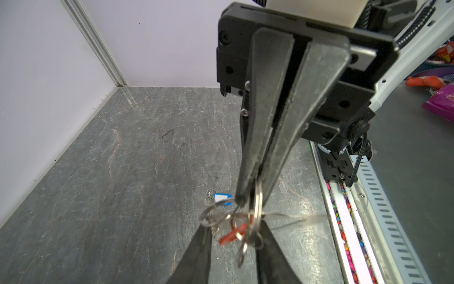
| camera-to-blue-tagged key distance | 35.7 cm |
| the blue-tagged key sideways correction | 1.8 cm to the left |
